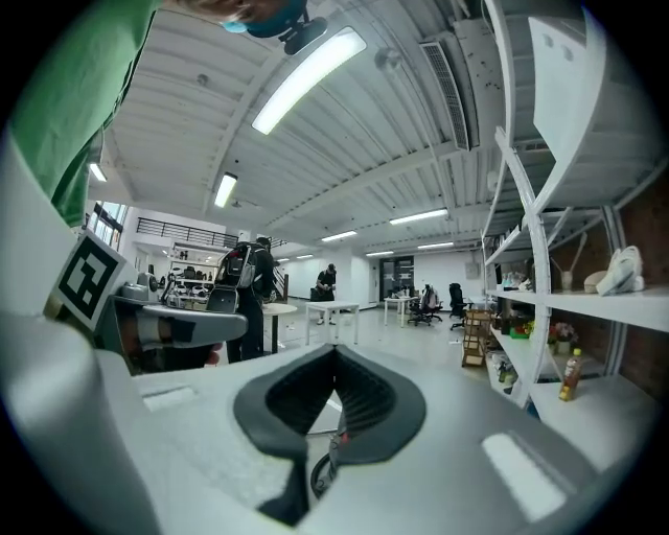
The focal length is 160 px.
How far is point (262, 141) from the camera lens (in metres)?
1.635

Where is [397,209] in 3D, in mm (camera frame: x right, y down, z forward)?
(1452, -1344, 3404)

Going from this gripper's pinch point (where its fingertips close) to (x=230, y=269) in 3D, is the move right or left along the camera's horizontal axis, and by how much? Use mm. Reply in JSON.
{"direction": "left", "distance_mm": 914}

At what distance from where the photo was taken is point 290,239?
4704 mm

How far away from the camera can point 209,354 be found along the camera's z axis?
5.60 inches

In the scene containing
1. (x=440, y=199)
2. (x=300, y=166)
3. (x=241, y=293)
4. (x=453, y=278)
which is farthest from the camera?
(x=453, y=278)

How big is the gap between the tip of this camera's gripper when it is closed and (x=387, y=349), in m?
2.833

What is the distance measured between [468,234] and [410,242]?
1941 mm

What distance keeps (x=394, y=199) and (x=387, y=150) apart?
4.237ft

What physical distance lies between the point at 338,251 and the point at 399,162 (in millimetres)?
3827

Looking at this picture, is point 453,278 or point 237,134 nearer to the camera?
point 237,134

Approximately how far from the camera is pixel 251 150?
176.3 cm

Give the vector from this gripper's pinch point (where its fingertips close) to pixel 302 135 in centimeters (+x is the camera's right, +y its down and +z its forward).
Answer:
(-40.4, -170.6, 150.1)

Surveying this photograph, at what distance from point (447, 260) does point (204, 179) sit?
22.634 feet

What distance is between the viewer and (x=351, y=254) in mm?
5180

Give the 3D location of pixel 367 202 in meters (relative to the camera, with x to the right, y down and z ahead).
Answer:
(0.686, -1.394, 3.195)

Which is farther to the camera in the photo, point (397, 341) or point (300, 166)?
point (397, 341)

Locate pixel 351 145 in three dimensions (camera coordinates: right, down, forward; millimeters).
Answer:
(217, -1618, 1784)

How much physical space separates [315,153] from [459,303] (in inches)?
177.65

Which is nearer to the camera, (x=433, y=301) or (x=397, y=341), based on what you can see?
(x=397, y=341)

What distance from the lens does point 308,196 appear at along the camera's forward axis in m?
3.064

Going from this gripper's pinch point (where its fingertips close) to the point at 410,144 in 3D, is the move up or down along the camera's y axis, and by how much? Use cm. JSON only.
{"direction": "up", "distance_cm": 167.4}

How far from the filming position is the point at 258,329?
132.7 centimetres

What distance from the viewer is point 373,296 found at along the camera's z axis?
576.3 centimetres

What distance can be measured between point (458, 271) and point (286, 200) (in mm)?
5636

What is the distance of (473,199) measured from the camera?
2.531 m

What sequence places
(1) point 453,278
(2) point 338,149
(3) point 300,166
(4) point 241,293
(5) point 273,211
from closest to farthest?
(4) point 241,293
(2) point 338,149
(3) point 300,166
(5) point 273,211
(1) point 453,278
